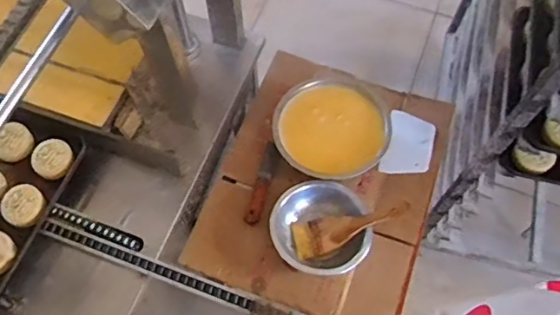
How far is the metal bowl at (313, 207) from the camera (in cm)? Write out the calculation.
Opposite edges: (269, 228), (372, 228)
Actual size parallel to the image plane ≈ 19.9 cm
Apparent size = 372 - 269 = 103 px
Focal length ≈ 540 px
Depth = focal length * actual size / apparent size = 540 * 19.9 / 103 = 104.3 cm
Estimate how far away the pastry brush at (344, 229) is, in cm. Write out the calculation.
Opposite edges: (291, 233), (410, 206)
Actual size parallel to the image plane ≈ 22.8 cm
Apparent size = sqrt((410 - 291)^2 + (233 - 206)^2) = 122 px
Depth = focal length * actual size / apparent size = 540 * 22.8 / 122 = 100.9 cm
